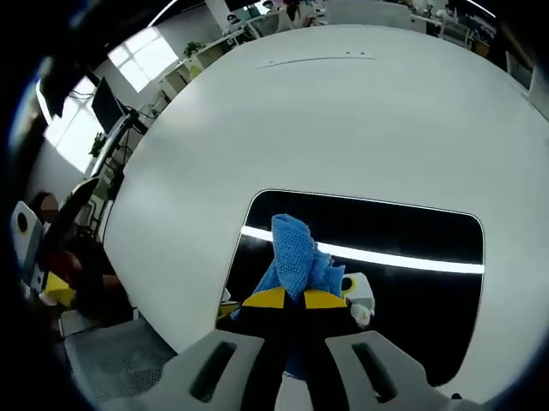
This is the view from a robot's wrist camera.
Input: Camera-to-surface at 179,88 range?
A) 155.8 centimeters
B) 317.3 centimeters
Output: B)
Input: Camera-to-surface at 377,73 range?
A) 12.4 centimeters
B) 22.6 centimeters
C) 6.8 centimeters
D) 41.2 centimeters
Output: B)
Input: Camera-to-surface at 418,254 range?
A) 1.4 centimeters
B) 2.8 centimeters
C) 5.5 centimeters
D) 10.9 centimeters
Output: D)
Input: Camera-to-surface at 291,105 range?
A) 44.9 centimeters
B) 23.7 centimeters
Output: B)
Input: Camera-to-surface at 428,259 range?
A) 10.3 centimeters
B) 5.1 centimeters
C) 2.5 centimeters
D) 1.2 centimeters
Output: A)
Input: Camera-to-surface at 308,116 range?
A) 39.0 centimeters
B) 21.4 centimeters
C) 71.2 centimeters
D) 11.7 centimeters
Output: B)
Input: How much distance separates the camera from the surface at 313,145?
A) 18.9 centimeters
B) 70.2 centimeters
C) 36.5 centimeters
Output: A)
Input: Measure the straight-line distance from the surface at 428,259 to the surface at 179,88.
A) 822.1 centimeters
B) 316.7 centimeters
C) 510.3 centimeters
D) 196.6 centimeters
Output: C)
